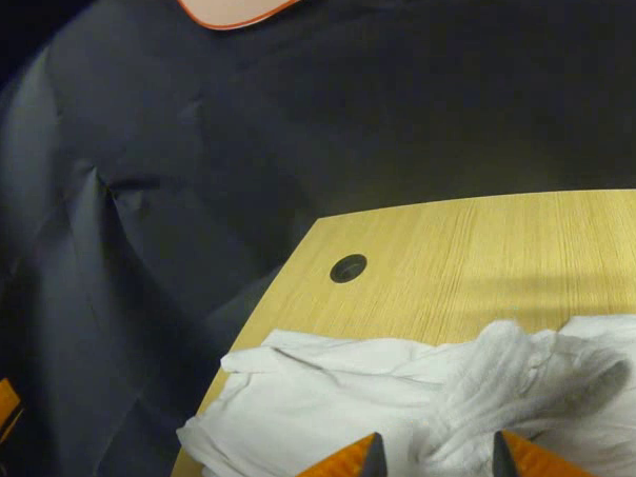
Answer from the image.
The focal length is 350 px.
From where this photo was taken, how far away is the point at (453, 77)?
The estimated depth of the point at (453, 77) from the camera is 31.4 cm.
How much distance lies between the point at (453, 77) and the point at (446, 154), point to point?
Measured point to point, the point at (453, 77) and the point at (446, 154) are 12.3 cm apart.
Depth reading at the point at (277, 163)?
The depth at the point at (277, 163) is 51.9 cm.
Who's closer to the camera, the point at (446, 154) or the point at (614, 345)?
Of the point at (446, 154) and the point at (614, 345), the lower depth value goes to the point at (614, 345).
Tell me the distance between the camera and the point at (324, 376).
The camera is separated from the point at (324, 376) by 32.5 cm.
